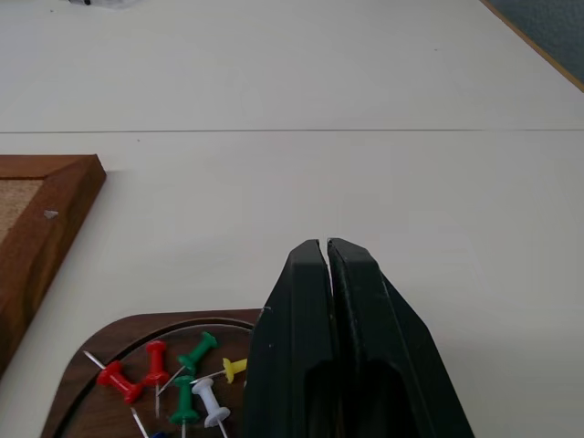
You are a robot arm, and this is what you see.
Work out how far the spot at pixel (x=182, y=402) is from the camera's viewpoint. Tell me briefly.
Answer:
120 millimeters or so.
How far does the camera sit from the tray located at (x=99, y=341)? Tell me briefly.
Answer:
Somewhere near 135 millimeters.
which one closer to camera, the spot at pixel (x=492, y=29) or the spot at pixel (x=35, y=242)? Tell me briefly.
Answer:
The spot at pixel (x=35, y=242), by the look of it.
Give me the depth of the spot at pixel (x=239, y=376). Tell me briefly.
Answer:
I'd say 129 millimeters.
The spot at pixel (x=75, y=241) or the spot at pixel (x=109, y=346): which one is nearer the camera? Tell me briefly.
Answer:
The closer one is the spot at pixel (x=109, y=346).
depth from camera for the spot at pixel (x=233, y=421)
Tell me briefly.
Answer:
I'd estimate 119 millimeters.
